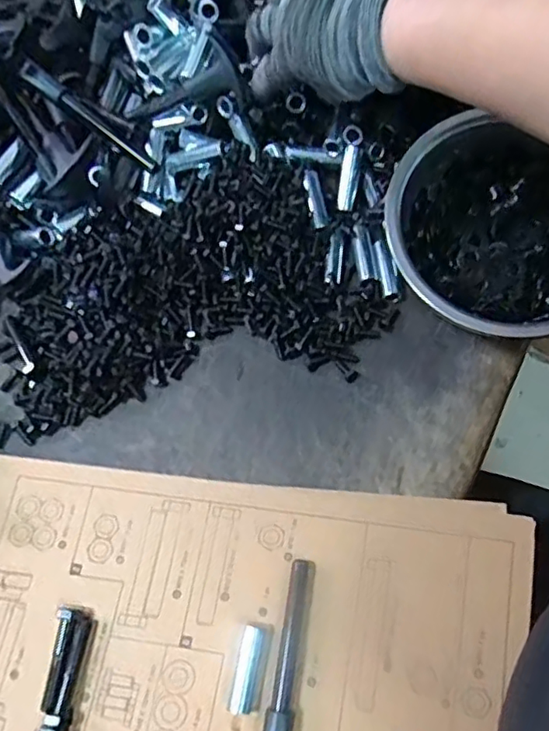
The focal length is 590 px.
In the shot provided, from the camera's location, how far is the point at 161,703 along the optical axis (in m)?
0.361

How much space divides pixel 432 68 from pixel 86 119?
0.284 meters

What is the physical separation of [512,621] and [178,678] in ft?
0.699

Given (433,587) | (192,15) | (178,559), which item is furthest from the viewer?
(192,15)

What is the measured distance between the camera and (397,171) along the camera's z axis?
1.430 ft

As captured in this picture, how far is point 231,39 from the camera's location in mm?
516

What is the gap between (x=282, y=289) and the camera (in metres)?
0.471

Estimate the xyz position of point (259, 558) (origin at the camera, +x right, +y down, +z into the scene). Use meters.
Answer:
(-0.008, 0.129, 0.386)

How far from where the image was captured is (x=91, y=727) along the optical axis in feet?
1.193

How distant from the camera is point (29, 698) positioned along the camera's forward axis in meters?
0.378

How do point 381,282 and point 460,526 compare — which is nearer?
point 460,526

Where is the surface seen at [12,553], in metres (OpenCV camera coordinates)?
(-0.173, 0.131, 0.422)

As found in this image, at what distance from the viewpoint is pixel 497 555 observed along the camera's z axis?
35.6cm

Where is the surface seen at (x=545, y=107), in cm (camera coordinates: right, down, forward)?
(15.4, -14.3, 33.0)

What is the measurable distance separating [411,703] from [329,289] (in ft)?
0.973

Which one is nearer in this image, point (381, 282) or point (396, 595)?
point (396, 595)

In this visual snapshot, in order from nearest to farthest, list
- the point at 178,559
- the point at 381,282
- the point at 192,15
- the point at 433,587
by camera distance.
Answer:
the point at 433,587, the point at 178,559, the point at 381,282, the point at 192,15

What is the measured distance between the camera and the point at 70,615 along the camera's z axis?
0.388 metres

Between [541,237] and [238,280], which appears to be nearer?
[541,237]

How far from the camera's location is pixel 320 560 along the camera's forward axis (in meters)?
0.375

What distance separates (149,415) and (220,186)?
0.614 ft

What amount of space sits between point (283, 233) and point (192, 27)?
0.187 metres

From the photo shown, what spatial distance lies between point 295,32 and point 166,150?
16.2cm
